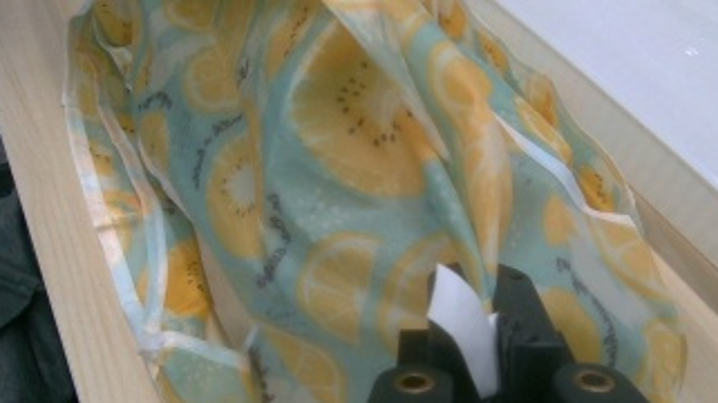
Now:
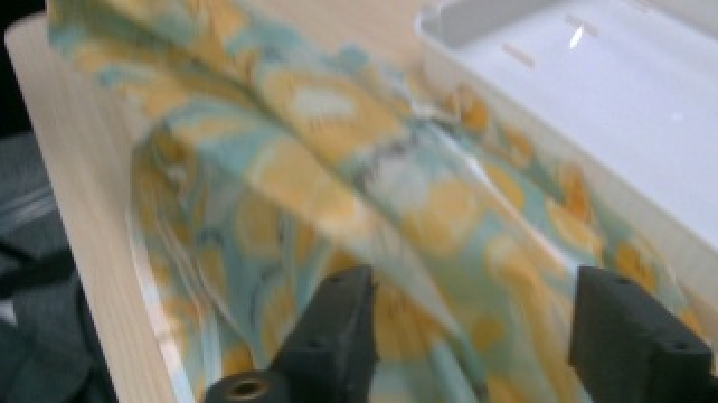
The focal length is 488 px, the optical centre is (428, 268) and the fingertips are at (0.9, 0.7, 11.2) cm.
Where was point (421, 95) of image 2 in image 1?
out of view
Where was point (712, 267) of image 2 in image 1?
[717, 214]
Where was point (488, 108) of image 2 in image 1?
[466, 12]
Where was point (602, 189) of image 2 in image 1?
[580, 112]
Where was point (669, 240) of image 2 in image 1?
[673, 182]
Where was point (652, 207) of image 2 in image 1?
[657, 143]
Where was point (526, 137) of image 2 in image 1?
[501, 45]
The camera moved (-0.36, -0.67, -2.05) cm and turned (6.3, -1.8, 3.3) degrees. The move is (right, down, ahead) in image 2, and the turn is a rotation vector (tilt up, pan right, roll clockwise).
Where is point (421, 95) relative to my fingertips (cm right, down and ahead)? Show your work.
Same point in image 1: out of view, so can't triangulate
Depth ≈ 33.4 cm
Right of the camera = (x − centre x) × depth / focal length = (421 − 428) × 33.4 / 488 = -0.5 cm
Down from the camera = (y − centre y) × depth / focal length = (95 − 268) × 33.4 / 488 = -11.8 cm
From the fingertips = (right, down, depth) − fingertips = (-0.5, -11.8, 33.4) − (0.9, 0.7, 11.2) = (-1.4, -12.5, 22.2) cm
If I closed now, would that point be between the fingertips? no
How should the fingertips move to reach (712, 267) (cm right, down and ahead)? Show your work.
Same point in image 1: (717, 214)
Lens distortion: small
With the camera's turn undone = (717, 214) rotated by (-6.3, 1.8, -3.3) degrees = (734, 250)
Parallax in x = 734 − 712 = 22 px
Pixels from centre = 734 − 428 = 306 px
Depth = (focal length × move right − pixels from centre × move ahead) / parallax = (488 × (-0.36) − 306 × (-2.05)) / 22 = (-175.68 − (-627.3)) / 22 = 451.62 / 22 = 20.5 cm
Right of the camera = (x − centre x) × depth / focal length = (712 − 428) × 20.5 / 488 = 11.9 cm
Down from the camera = (y − centre y) × depth / focal length = (267 − 268) × 20.5 / 488 = 0.0 cm
From the fingertips = (right, down, depth) − fingertips = (11.9, 0.0, 20.5) − (0.9, 0.7, 11.2) = (11.0, -0.7, 9.3) cm
If I closed now, would that point be between the fingertips? no
